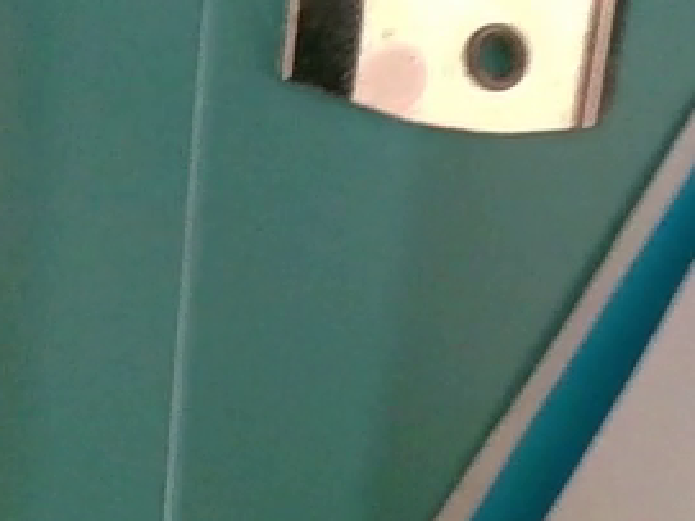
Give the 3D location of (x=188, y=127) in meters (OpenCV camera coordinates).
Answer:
(-0.013, -0.011, 0.086)

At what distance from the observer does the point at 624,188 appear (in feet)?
0.313

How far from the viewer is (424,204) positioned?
0.091 metres

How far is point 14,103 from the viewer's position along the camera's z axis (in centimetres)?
8.3

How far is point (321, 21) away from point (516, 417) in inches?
1.63

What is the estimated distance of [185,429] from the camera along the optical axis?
9.0 cm

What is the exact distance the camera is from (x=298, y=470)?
0.093 meters

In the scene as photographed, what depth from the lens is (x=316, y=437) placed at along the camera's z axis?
93 mm

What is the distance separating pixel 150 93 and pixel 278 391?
0.092 feet

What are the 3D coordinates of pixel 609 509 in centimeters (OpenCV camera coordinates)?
(2.7, 2.6, 10.1)

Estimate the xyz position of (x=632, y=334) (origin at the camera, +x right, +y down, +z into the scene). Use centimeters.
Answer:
(2.8, 0.7, 9.8)

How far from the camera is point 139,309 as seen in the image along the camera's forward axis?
88mm

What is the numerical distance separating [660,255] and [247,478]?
0.148 feet

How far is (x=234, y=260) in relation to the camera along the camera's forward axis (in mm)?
89

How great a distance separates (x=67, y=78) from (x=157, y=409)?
29 mm

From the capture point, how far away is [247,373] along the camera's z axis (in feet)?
0.297

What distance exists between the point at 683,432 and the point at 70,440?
6.0cm

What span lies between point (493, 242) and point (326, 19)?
0.025 m
